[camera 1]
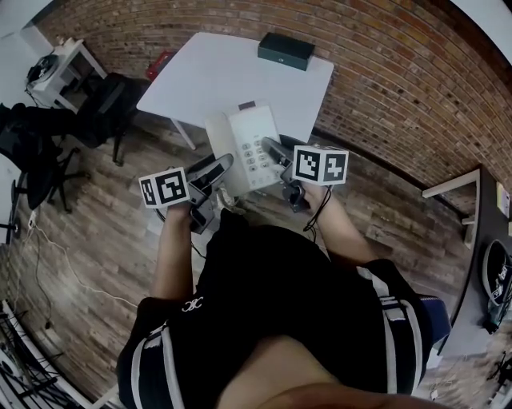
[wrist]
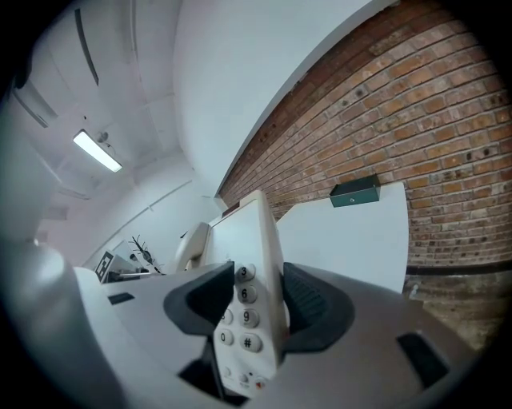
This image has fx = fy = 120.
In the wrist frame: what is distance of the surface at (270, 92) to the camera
approx. 0.50 metres

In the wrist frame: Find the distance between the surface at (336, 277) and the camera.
approx. 0.07 metres

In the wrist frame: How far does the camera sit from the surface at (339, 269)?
approx. 0.30 metres

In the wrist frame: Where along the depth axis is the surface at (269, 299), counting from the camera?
approx. 0.09 metres

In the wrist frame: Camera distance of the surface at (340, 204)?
approx. 0.57 metres

